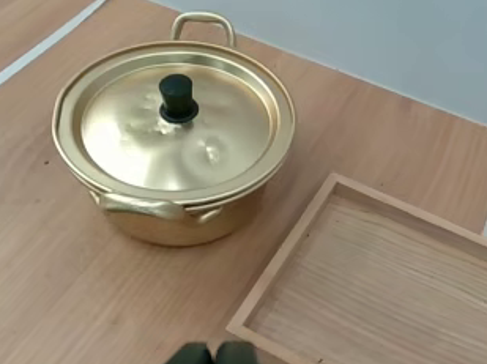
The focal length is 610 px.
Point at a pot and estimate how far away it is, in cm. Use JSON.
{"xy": [172, 136], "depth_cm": 41.8}
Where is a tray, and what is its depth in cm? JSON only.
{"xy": [457, 341], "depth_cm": 40.8}
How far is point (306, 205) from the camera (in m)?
0.485
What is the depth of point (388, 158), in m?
0.526
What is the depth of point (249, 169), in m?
0.408
